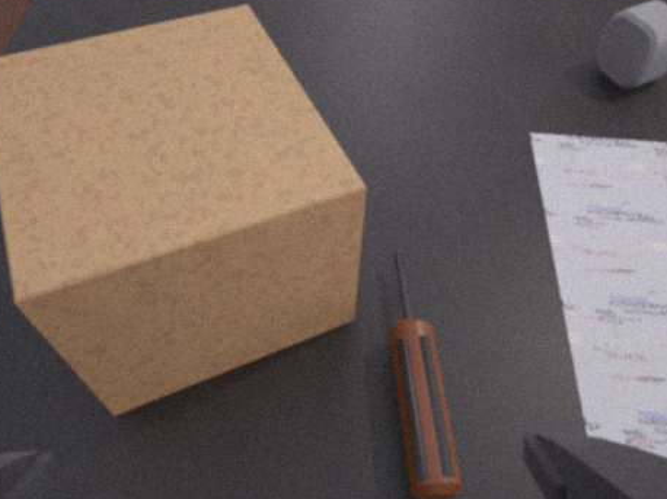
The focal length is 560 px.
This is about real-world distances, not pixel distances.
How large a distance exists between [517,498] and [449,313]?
82 millimetres

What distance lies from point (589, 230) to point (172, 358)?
0.696 feet

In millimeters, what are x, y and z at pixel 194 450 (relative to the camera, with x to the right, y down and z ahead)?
(-54, 78, 217)

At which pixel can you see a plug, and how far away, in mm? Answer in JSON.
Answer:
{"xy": [642, 44], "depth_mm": 326}

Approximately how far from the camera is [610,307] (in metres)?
0.257

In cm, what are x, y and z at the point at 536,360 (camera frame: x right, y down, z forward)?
(8.9, 4.9, 24.1)

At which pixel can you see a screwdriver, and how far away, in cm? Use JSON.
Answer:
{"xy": [423, 406], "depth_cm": 20.8}

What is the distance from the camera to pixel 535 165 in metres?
0.312

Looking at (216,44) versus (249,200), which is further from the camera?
(216,44)

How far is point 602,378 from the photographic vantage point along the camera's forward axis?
0.236m

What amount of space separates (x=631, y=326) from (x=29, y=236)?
244 millimetres

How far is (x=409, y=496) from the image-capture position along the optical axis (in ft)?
0.681

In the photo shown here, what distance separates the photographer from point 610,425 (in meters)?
0.224

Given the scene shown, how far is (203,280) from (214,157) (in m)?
0.040

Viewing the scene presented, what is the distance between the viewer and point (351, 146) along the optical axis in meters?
0.318

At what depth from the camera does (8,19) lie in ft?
5.159

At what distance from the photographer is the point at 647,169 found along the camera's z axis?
1.020 ft

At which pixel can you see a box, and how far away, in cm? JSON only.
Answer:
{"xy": [169, 202], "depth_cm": 17.3}
